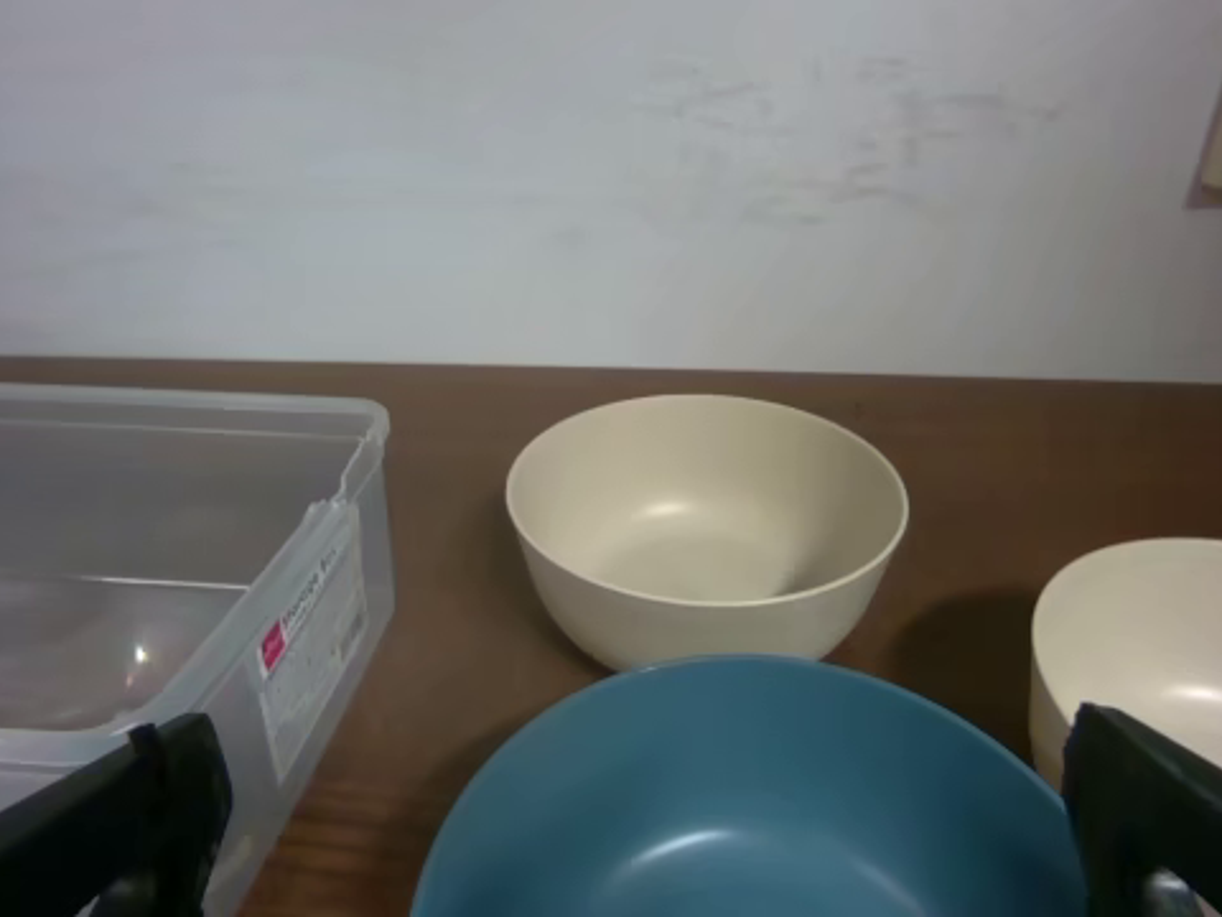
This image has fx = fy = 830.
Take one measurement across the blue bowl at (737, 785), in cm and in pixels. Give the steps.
True span ≈ 15.2 cm
Edge pixels: (469, 787), (1045, 787)
Span in pixels = 1045 − 469 = 576 px
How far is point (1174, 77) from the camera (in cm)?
52.1
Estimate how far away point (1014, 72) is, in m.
0.526
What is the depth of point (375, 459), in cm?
32.0
